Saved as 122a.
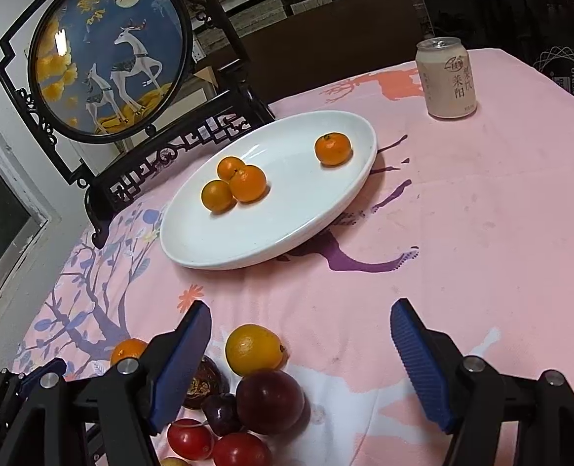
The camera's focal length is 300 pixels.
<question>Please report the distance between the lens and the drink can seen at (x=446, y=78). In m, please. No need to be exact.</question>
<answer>0.26m</answer>
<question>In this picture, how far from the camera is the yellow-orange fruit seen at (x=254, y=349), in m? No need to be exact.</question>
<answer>0.18m</answer>
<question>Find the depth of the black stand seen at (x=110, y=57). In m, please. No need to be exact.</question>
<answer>0.37m</answer>
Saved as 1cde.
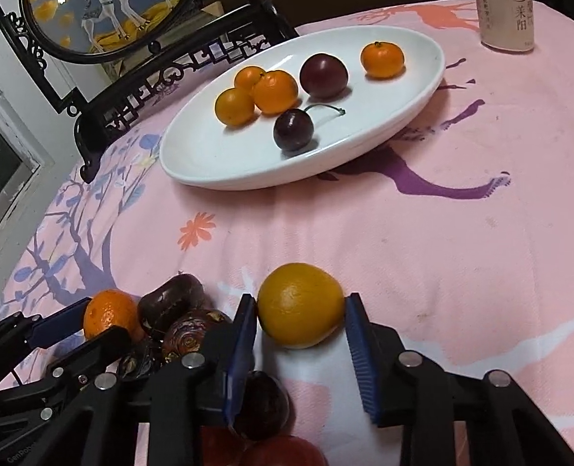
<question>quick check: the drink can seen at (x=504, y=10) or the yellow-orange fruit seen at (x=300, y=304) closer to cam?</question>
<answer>the yellow-orange fruit</answer>
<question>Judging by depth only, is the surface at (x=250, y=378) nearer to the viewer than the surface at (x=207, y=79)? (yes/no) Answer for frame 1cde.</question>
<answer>yes</answer>
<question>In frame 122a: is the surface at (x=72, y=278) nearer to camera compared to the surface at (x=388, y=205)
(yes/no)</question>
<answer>no</answer>
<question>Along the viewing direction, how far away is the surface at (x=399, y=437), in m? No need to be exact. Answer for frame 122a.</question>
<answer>0.13m</answer>
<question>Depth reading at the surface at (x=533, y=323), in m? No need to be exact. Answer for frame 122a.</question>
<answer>0.13m</answer>
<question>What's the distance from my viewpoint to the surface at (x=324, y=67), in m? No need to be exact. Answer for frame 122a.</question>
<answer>1.01m</answer>
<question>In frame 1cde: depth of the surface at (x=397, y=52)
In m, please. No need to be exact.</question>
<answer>0.21m</answer>
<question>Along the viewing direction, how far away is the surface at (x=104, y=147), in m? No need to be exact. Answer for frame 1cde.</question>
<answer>0.45m</answer>
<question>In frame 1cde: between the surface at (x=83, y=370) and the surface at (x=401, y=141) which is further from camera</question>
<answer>the surface at (x=401, y=141)</answer>
